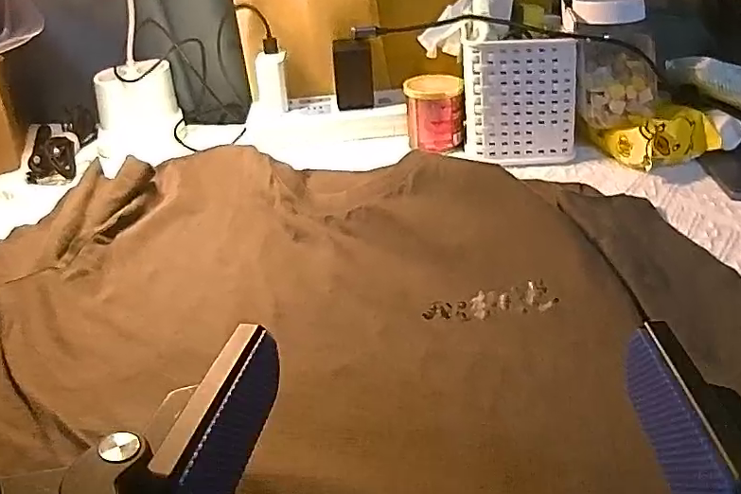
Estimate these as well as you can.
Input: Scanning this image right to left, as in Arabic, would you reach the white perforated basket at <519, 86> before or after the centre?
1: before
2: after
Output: 1
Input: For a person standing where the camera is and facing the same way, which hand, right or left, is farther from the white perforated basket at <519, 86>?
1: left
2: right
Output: 1
